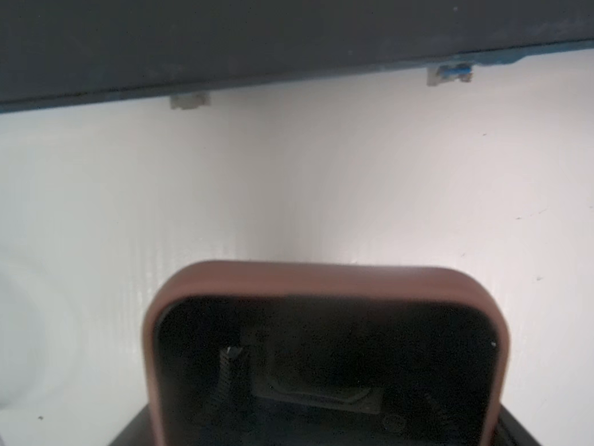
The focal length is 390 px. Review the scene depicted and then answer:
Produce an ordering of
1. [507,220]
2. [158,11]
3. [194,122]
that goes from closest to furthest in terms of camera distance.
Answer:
[158,11] < [194,122] < [507,220]

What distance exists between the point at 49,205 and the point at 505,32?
0.191 m

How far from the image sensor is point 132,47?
4.50 inches

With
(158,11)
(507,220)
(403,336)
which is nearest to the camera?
(403,336)

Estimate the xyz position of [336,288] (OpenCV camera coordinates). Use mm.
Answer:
(8, 11, 74)

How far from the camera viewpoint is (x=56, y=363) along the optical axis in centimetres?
20.3

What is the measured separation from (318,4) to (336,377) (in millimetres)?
96

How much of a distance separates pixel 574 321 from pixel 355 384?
19.8cm

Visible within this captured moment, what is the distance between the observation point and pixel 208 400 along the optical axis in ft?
0.277

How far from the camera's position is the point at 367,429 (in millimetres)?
85

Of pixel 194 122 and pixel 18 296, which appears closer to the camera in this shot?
pixel 194 122

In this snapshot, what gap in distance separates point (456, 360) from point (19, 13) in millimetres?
141

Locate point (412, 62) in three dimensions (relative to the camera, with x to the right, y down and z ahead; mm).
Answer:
(38, -49, 120)

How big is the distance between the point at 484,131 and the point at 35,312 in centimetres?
22.5

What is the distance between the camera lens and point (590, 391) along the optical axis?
0.763 feet

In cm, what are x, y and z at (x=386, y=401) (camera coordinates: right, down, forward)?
(1.9, 3.4, 8.2)

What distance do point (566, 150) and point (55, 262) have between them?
24.5 cm

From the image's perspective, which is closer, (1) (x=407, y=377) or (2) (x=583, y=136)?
(1) (x=407, y=377)

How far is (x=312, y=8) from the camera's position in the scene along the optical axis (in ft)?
0.369

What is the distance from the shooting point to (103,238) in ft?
0.595

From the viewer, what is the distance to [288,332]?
7.8 cm

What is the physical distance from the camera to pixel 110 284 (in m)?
0.189

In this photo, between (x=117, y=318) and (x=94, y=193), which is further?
(x=117, y=318)
